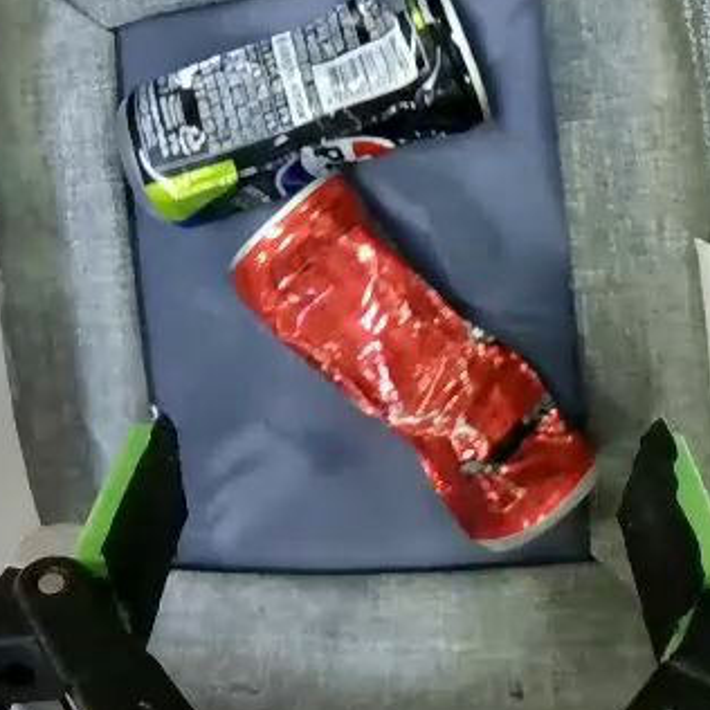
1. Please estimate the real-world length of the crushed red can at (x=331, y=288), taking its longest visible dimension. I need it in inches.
About 5.0 inches.
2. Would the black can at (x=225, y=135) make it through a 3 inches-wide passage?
Yes.
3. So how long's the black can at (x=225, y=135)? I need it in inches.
About 4.4 inches.
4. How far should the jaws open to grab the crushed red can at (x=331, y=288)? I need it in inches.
About 1.6 inches.
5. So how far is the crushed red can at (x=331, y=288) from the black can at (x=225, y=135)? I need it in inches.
About 2.2 inches.
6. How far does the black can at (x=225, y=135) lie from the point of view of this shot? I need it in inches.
About 9.7 inches.
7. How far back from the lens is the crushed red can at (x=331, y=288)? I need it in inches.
About 9.7 inches.
